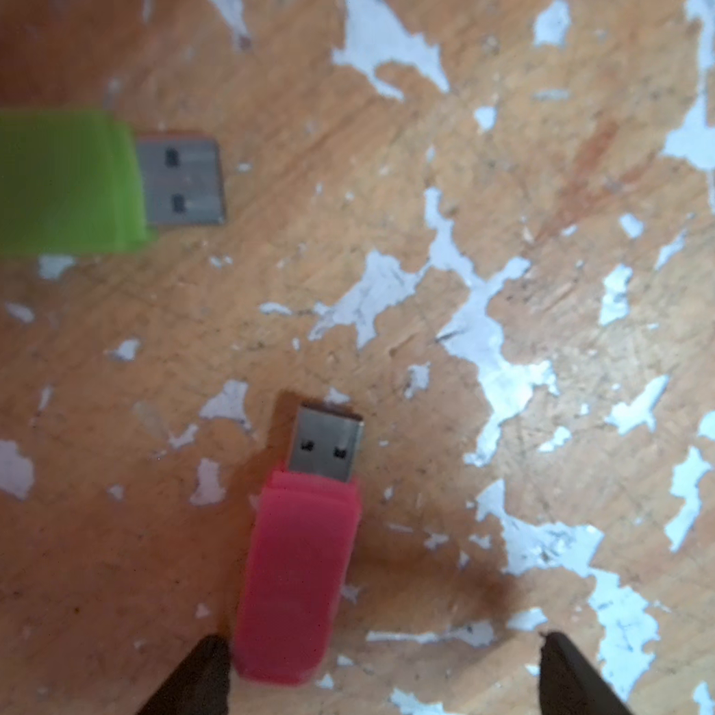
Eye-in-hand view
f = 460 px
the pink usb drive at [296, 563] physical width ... 1.8 centimeters
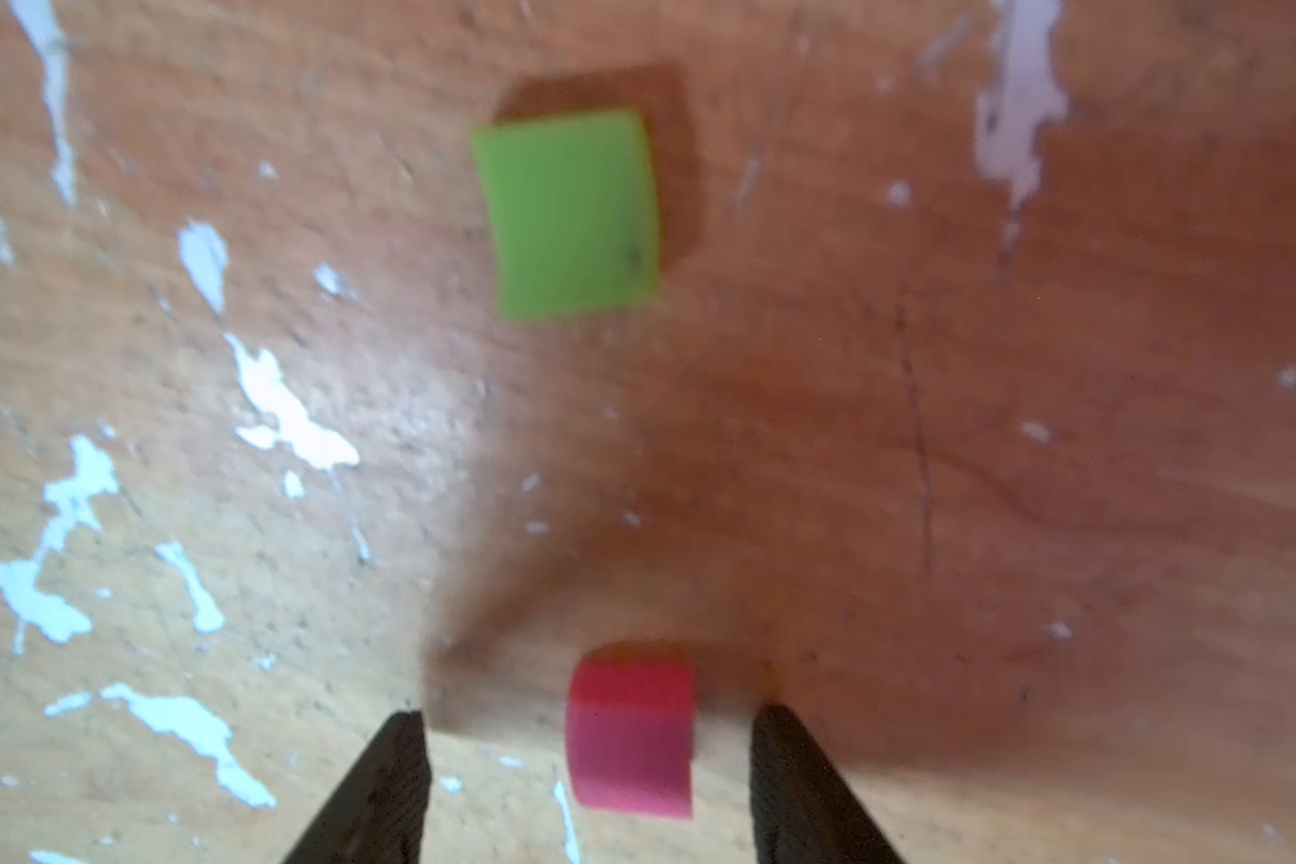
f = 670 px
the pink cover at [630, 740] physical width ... 1.7 centimeters
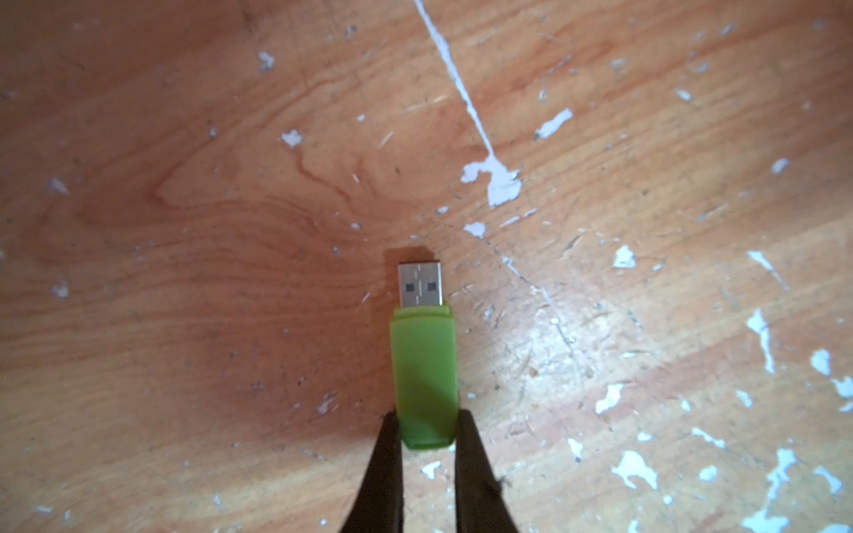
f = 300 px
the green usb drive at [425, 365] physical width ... 1.8 centimeters
